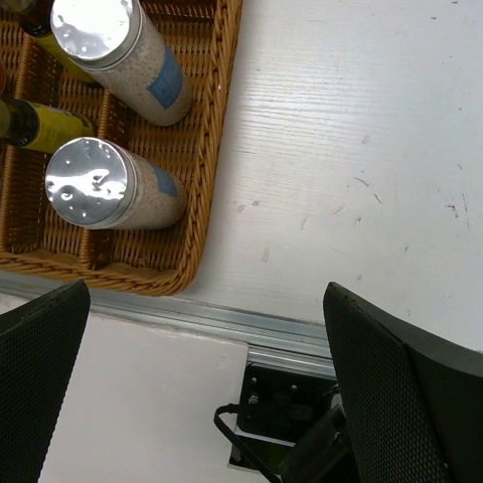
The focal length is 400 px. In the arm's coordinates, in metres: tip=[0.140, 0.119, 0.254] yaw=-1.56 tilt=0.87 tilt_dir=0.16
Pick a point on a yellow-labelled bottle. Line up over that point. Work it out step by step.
Yellow-labelled bottle: pixel (27, 125)
Spot straight below the gripper: (257, 257)
Gap right in the image ~ -0.166 m
Gap up in the image ~ 0.103 m
Image right, in the arm's axes = (cos(yaw), sin(yaw)) = (cos(-1.56), sin(-1.56)) = (0.011, -1.000)
Image up, in the arm's axes = (-sin(yaw), cos(yaw)) = (1.000, 0.011)
Move = gap right * image right + gap up * image up = -0.166 * (0.011, -1.000) + 0.103 * (1.000, 0.011) = (0.101, 0.167) m
Target = tip + move = (0.140, 0.119) + (0.101, 0.167) = (0.241, 0.286) m
Length of the move = sqrt(0.101**2 + 0.167**2) = 0.195 m
Lined up before the move (within 0.02 m)? 0.195 >= 0.02, so no
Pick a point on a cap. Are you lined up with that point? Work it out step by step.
Cap: pixel (91, 186)
Spot straight below the gripper: (257, 257)
Gap right in the image ~ -0.090 m
Gap up in the image ~ 0.050 m
Image right, in the arm's axes = (cos(yaw), sin(yaw)) = (cos(-1.56), sin(-1.56)) = (0.011, -1.000)
Image up, in the arm's axes = (-sin(yaw), cos(yaw)) = (1.000, 0.011)
Move = gap right * image right + gap up * image up = -0.090 * (0.011, -1.000) + 0.050 * (1.000, 0.011) = (0.049, 0.091) m
Target = tip + move = (0.140, 0.119) + (0.049, 0.091) = (0.189, 0.210) m
Length of the move = sqrt(0.049**2 + 0.091**2) = 0.103 m
Lined up (within 0.02 m)? 0.103 >= 0.02, so no
